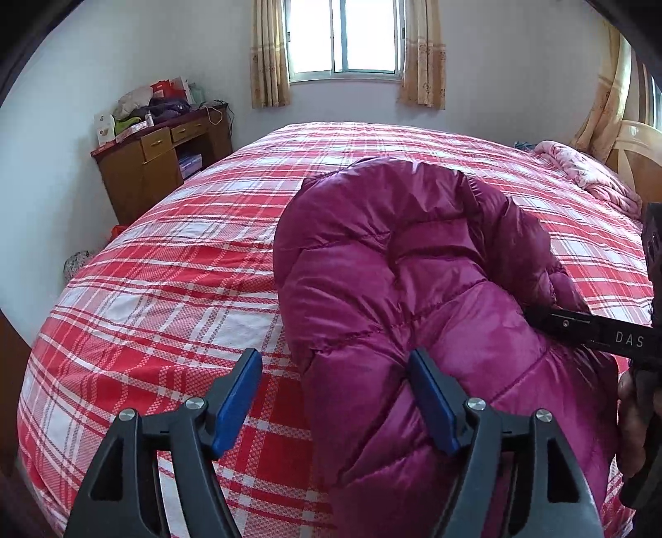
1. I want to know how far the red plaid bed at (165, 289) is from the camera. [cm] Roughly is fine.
Approx. 24 cm.
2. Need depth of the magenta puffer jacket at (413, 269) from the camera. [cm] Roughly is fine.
Approx. 14 cm.
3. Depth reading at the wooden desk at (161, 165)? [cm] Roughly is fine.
Approx. 126 cm.
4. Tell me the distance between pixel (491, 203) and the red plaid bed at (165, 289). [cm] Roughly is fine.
Approx. 32 cm.
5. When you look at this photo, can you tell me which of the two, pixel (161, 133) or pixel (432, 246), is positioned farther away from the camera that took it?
Pixel (161, 133).
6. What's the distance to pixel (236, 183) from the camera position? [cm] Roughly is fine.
Approx. 47 cm.
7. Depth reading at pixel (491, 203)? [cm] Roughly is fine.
Approx. 15 cm.
